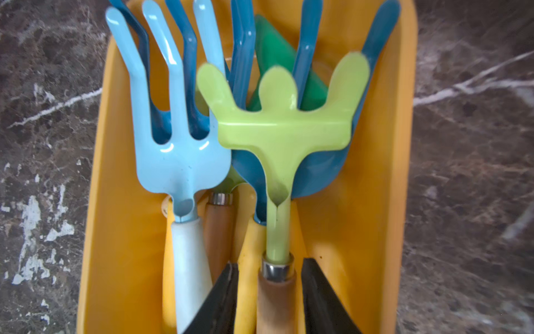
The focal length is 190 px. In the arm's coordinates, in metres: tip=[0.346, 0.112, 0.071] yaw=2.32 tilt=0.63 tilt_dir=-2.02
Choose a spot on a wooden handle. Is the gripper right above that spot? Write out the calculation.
Wooden handle: at (219, 216)
Spot straight below the gripper: (274, 276)
Error right in the image ≈ -0.050 m
Error up in the image ≈ 0.022 m
Image right, in the arm's axes = (cos(yaw), sin(yaw)) = (cos(2.32), sin(2.32)) = (-0.681, 0.732)
Image up, in the arm's axes = (-sin(yaw), cos(yaw)) = (-0.732, -0.681)
Move = error right * image right + error up * image up = -0.050 * (-0.681, 0.732) + 0.022 * (-0.732, -0.681) = (0.018, -0.052) m
New position = tip + move = (0.346, 0.112) + (0.018, -0.052) = (0.364, 0.060) m
Distance to move = sqrt(0.018^2 + (-0.052)^2) = 0.055 m
Lined up (within 0.02 m)? 0.055 >= 0.02, so no
